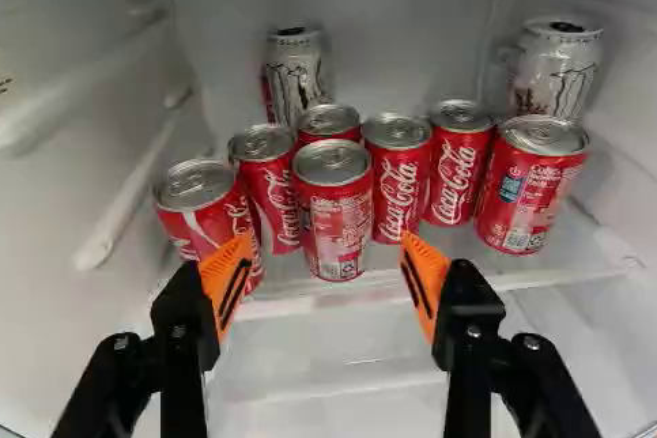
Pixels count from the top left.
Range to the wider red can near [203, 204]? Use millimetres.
197 mm or so.
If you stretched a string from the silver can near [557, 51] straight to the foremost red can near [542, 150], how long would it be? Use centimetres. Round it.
The distance is about 9 cm.
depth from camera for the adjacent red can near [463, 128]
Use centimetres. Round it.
24 cm, roughly.
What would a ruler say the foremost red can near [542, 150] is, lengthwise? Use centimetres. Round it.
It's about 11 cm long.
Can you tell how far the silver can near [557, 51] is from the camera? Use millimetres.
Depth: 239 mm.
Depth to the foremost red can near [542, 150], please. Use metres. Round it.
Somewhere near 0.21 m.
